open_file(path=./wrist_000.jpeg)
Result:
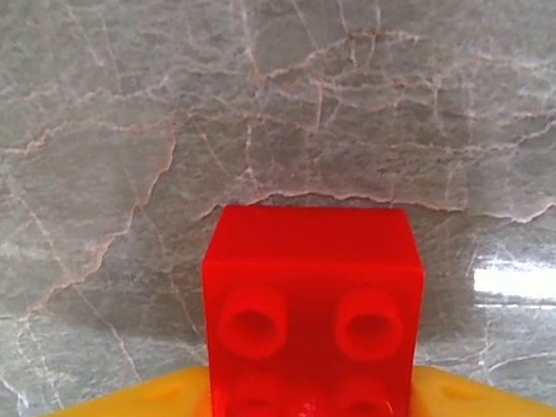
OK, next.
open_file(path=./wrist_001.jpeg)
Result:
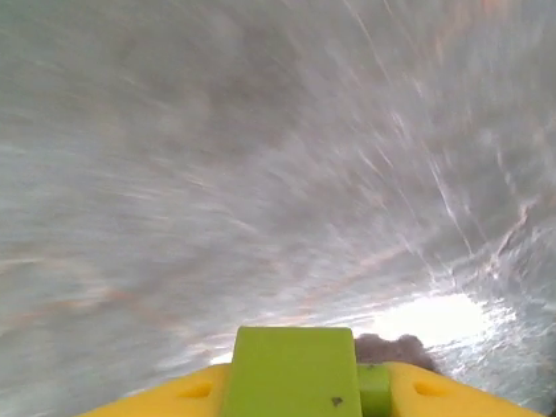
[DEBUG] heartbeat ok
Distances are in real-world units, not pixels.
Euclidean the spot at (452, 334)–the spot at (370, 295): 3.4 centimeters
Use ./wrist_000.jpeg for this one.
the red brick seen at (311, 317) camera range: 7.6 centimeters
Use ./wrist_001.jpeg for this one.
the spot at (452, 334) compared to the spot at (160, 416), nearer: the spot at (160, 416)
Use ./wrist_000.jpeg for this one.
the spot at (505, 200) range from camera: 8.6 centimeters
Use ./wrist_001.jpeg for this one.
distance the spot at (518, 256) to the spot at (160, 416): 14.0 centimeters
